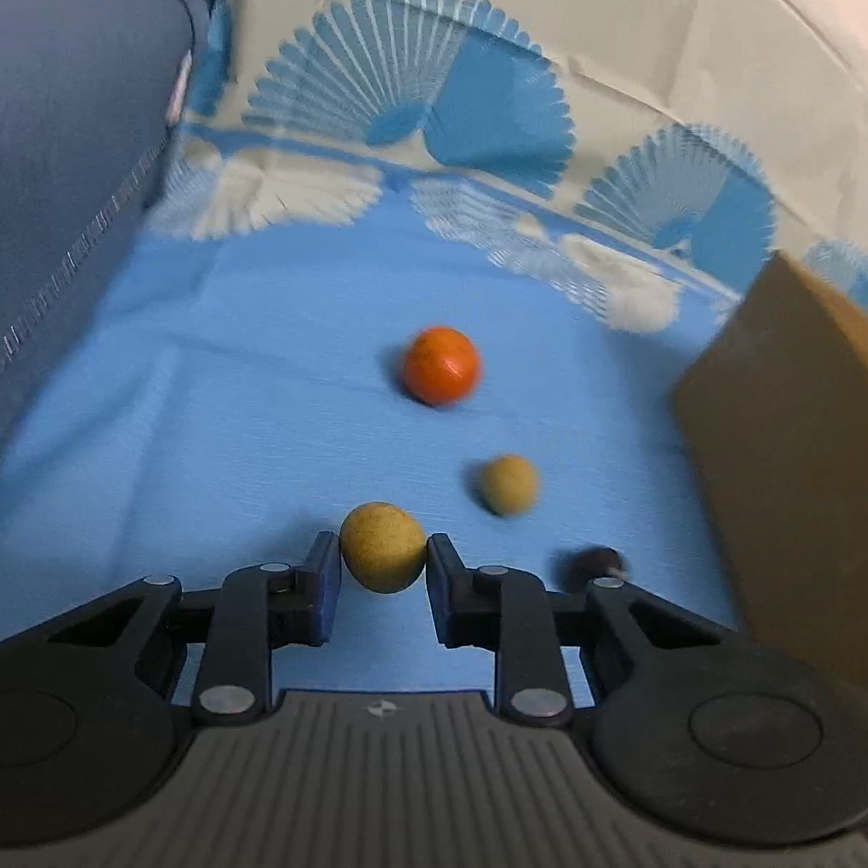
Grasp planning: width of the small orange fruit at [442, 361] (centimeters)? 3.7
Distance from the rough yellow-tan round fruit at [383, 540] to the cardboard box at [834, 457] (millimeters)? 231
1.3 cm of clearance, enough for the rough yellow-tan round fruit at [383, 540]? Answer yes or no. No
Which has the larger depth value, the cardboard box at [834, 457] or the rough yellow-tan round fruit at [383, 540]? cardboard box
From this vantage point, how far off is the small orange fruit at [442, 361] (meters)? 0.247
